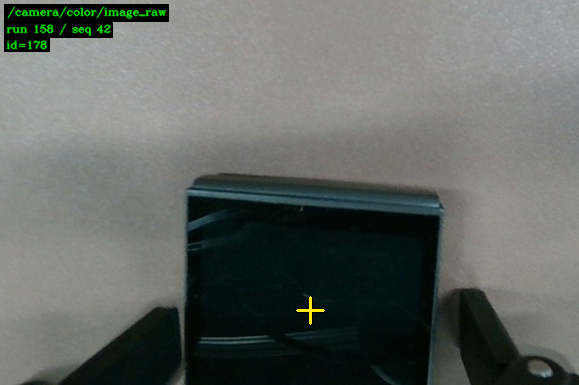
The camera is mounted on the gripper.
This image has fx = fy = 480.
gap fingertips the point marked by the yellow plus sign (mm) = 32
